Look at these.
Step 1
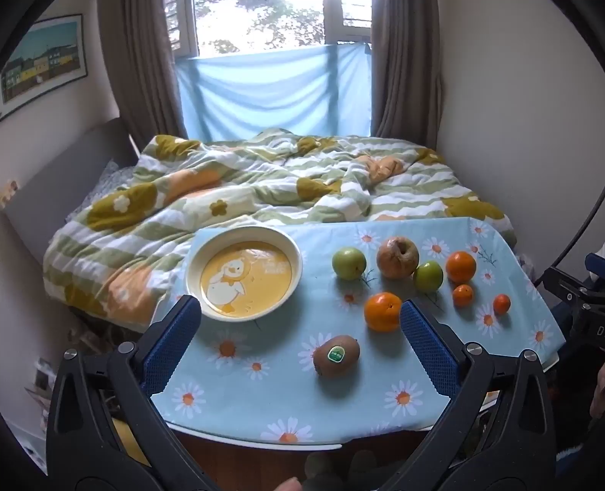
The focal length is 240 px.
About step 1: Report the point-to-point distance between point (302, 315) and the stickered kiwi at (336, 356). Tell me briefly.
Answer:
3.8 inches
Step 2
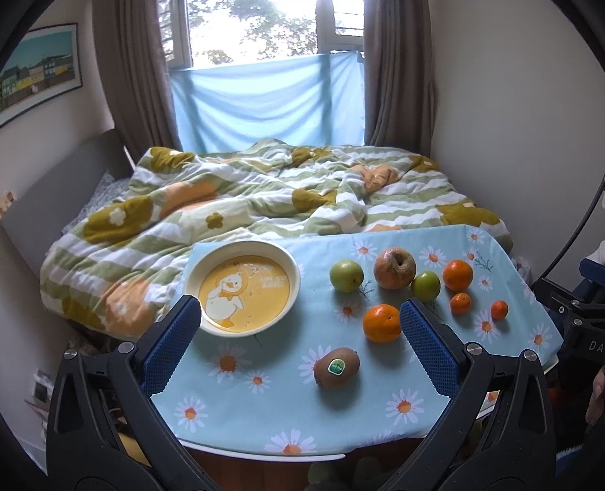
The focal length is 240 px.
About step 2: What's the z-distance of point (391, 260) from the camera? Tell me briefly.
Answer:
Roughly 13.8 inches.
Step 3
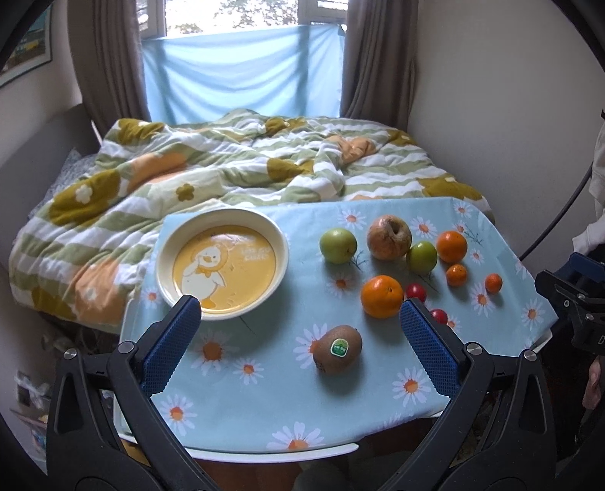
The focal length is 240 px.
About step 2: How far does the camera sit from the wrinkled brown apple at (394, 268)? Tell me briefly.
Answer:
Depth: 13.6 inches.
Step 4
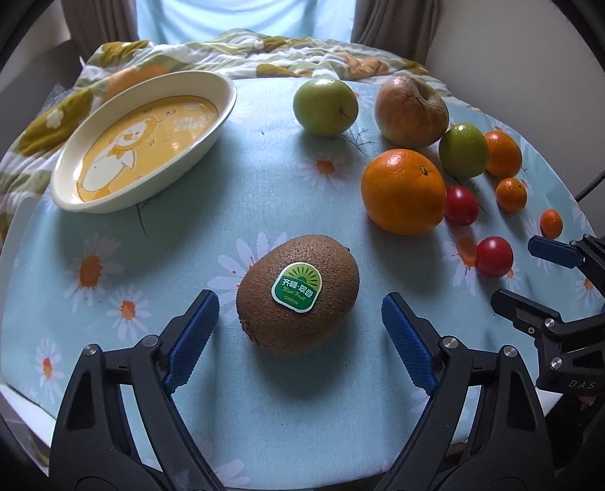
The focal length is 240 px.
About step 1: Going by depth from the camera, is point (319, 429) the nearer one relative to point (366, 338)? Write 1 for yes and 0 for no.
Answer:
1
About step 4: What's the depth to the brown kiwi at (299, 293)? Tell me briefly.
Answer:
I'd estimate 3.7 inches.
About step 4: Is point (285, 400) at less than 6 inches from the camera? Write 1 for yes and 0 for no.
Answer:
1
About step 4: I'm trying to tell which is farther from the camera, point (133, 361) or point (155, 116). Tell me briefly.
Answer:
The more distant is point (155, 116).
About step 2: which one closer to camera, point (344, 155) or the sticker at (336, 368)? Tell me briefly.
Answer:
The sticker at (336, 368) is in front.
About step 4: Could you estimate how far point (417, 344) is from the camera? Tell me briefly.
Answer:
The camera is 3.0 inches from point (417, 344).
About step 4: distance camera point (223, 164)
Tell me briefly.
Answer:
I'd say 6.7 inches.
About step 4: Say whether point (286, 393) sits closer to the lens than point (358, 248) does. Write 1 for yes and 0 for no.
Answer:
1
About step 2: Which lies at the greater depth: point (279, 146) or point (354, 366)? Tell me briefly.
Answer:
Point (279, 146), it's more distant.
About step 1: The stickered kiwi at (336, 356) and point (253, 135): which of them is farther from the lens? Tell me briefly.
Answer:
That's point (253, 135).
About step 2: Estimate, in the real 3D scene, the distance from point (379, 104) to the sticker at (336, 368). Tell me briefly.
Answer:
About 59.0 inches, straight-line.
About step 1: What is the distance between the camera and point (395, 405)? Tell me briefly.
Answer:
It's roughly 9.3 inches from the lens.
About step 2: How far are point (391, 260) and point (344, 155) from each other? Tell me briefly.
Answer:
It's about 38.1 inches.
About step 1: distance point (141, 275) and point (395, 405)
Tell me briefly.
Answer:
Close to 30.2 inches.
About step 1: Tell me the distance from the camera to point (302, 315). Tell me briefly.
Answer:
Roughly 13.6 inches from the viewpoint.
